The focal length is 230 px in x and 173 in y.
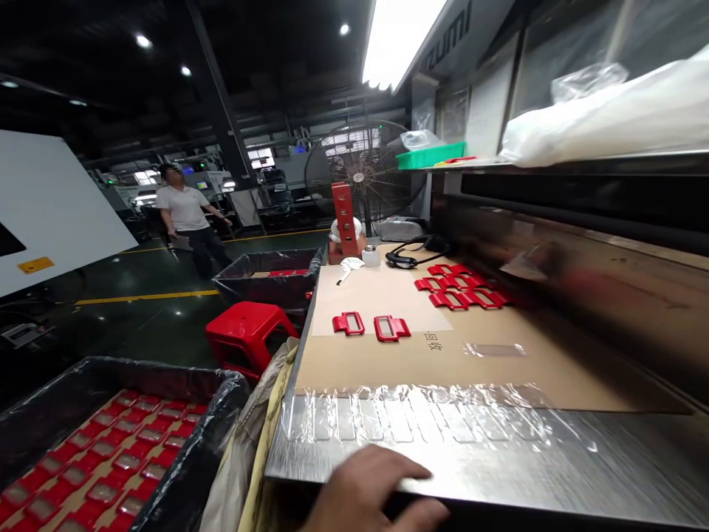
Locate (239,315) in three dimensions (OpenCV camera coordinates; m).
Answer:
(-0.628, 0.357, 1.172)

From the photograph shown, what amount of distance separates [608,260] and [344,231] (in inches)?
25.31

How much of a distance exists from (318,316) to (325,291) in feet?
0.492

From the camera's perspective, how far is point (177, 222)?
229.6 centimetres

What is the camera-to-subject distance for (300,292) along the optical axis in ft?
4.018

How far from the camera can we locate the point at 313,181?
4045mm

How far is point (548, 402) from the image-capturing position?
41.4 cm

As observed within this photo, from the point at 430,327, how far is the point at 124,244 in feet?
7.128

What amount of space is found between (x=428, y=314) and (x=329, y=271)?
1.401 feet

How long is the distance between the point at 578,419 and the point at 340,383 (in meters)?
0.332

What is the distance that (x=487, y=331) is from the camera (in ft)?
1.859

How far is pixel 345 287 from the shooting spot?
2.521 ft

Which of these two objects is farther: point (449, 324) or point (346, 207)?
point (346, 207)

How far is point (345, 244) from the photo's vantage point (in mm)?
930

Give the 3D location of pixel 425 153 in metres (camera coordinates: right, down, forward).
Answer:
(0.222, -0.487, 0.819)

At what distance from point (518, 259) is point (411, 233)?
1.863 feet

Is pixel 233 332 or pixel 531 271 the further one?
pixel 233 332

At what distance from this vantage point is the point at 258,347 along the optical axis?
1017 mm

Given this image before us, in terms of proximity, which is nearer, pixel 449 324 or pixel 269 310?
pixel 449 324

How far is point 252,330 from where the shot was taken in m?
1.001

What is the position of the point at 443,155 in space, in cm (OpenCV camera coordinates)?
(27.7, -47.6, 82.3)
